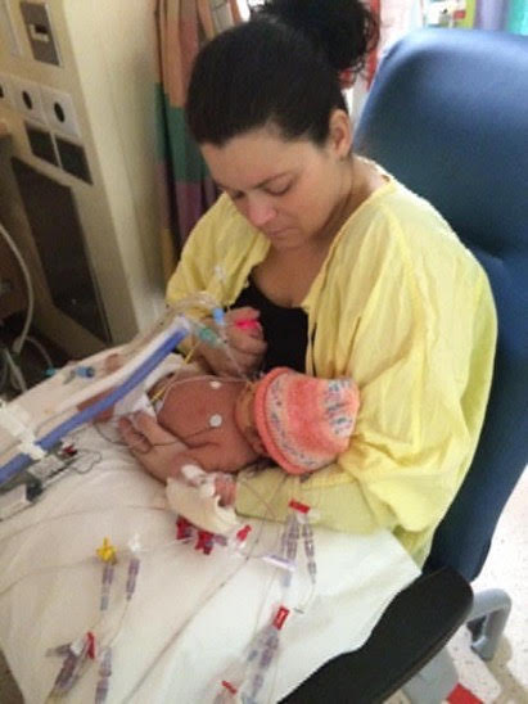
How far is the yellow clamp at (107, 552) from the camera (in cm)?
79.8
